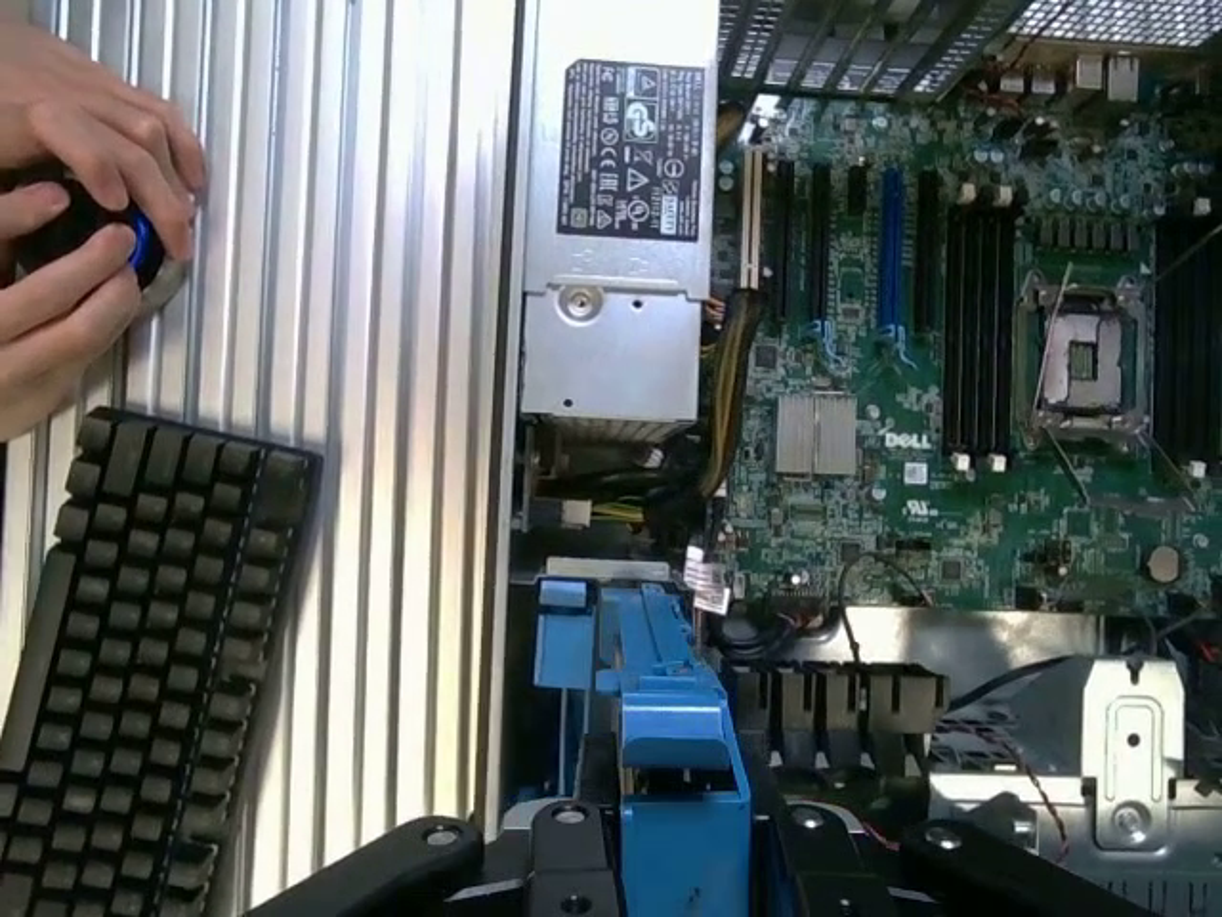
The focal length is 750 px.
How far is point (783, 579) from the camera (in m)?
0.408
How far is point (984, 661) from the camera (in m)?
0.429
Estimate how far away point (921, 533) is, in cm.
41.3
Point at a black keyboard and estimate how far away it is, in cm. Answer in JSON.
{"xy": [167, 574], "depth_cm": 38.2}
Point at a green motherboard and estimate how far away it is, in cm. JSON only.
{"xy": [1062, 507], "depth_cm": 41.8}
